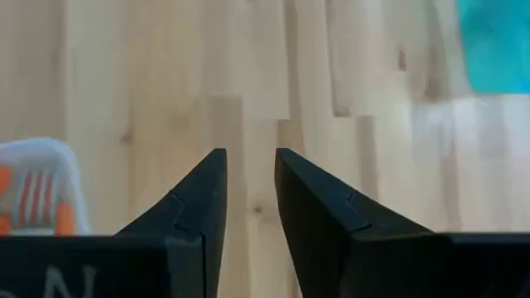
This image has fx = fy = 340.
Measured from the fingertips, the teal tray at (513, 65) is 332 millimeters away.
